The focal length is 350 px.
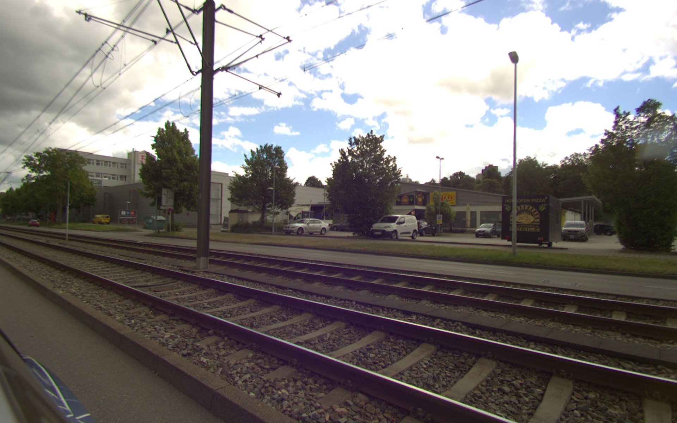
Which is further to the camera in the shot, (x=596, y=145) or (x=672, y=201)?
(x=596, y=145)

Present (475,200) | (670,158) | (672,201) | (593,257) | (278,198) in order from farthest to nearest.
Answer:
(475,200)
(278,198)
(670,158)
(672,201)
(593,257)

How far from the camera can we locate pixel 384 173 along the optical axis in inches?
1043

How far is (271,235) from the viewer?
3210 cm

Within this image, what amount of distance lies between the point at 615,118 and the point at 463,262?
1143 centimetres

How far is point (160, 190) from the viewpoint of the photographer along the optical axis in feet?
122

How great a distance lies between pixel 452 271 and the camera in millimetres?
10801

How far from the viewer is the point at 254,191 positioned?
33.6 metres

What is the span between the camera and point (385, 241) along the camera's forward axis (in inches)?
930

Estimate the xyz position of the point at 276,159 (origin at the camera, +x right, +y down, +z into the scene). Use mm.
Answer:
(-5719, -5017, 35694)

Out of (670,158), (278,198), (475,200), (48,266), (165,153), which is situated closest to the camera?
(48,266)

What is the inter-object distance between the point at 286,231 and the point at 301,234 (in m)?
1.37

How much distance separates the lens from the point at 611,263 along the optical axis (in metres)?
12.4

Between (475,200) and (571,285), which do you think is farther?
(475,200)

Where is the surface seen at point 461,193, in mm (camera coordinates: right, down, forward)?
(18074, -2281, 49725)

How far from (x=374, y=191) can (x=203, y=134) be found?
20.5 metres

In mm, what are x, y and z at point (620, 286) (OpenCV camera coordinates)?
(6958, 1786, 8521)

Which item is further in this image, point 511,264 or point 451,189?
point 451,189

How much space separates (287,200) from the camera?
35.1 metres

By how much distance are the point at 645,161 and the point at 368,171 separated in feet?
50.3

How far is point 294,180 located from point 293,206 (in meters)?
7.00

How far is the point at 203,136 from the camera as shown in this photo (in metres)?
9.70

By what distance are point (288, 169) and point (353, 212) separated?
1209cm
